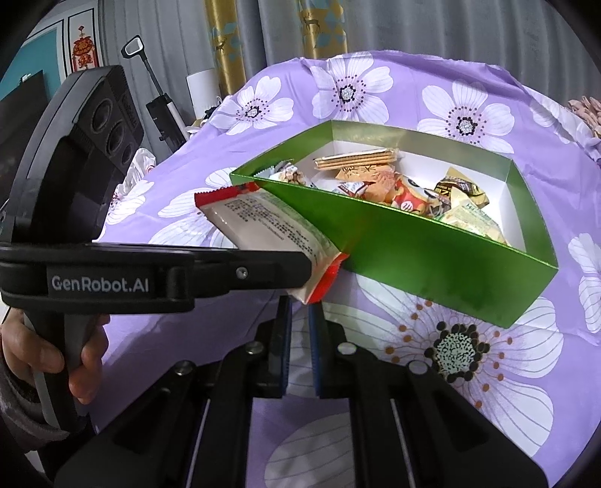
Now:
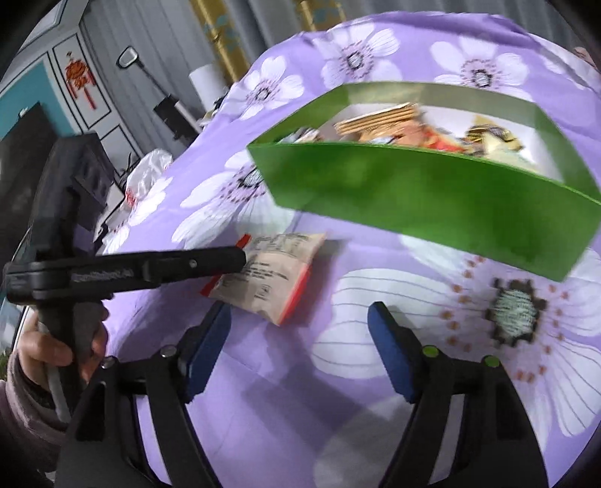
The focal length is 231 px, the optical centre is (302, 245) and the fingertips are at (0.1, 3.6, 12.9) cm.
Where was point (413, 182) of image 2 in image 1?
[375, 232]
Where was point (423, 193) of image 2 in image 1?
[383, 242]
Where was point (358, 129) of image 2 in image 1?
[336, 167]
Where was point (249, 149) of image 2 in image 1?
[230, 177]
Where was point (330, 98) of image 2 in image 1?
[315, 133]
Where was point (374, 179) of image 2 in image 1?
[339, 225]
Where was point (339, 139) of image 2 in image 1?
[316, 174]
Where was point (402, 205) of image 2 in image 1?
[362, 250]
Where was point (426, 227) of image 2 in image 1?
[382, 270]
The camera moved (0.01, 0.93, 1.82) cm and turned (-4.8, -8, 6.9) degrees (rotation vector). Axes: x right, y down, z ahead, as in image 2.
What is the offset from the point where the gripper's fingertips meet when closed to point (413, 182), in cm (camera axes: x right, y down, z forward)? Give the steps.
In image 1: (375, 232)
Lens distortion: too large to triangulate
Depth by eye ≈ 11.8 cm
Right of the camera ≈ 6.4 cm
Down from the camera ≈ -3.6 cm
Offset = (right, down, depth) - fingertips = (6.4, -3.6, 11.8) - (0.1, 3.6, 12.9) = (6.3, -7.2, -1.1) cm
If I closed now, would that point be between the fingertips? no
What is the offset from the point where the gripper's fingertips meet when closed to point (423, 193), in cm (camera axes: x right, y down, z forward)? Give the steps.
In image 1: (383, 242)
Lens distortion: too large to triangulate
Depth by eye ≈ 11.9 cm
Right of the camera ≈ 7.1 cm
Down from the camera ≈ -3.1 cm
Offset = (right, down, depth) - fingertips = (7.1, -3.1, 11.9) - (0.1, 3.6, 12.9) = (7.0, -6.7, -1.0) cm
If I closed now, would that point be between the fingertips? no
